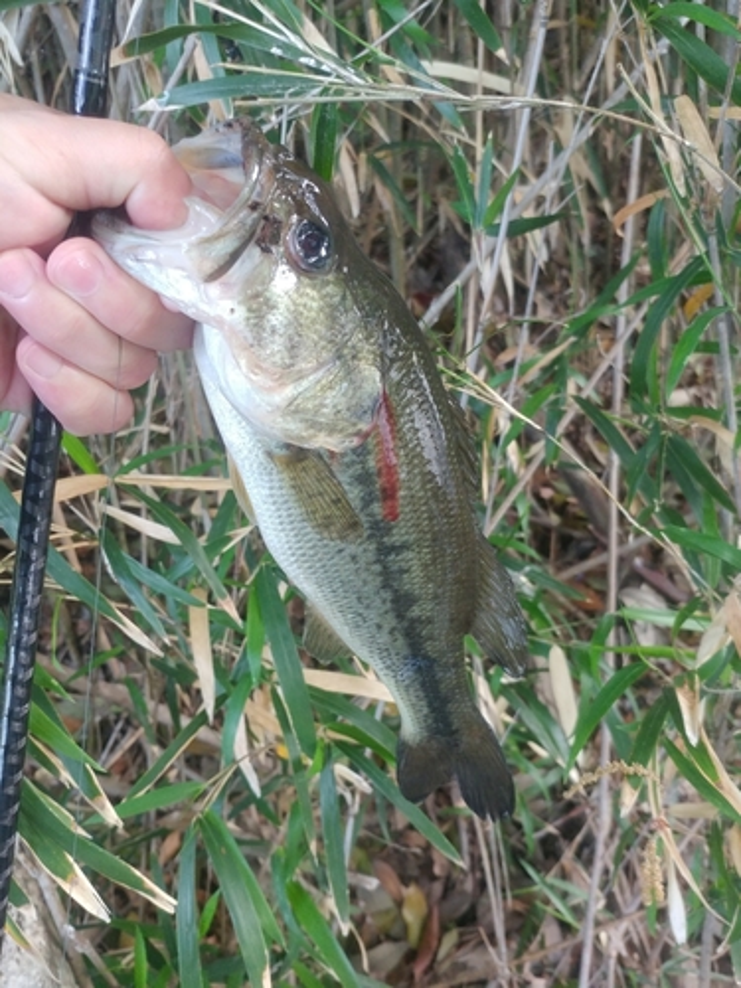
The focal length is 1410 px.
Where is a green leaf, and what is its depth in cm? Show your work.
Position in the image: (285, 658)
Endpoints: (261, 568), (311, 757)
Span in pixels = √((311 − 261)² + (757 − 568)²) = 196 px
True span ≈ 8.0 cm
Depth = focal length × true span / span in pixels = 1410 × 8.0 / 196 = 57.6 cm
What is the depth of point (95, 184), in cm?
44.7
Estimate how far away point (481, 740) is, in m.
0.562
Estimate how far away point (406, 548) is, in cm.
51.0
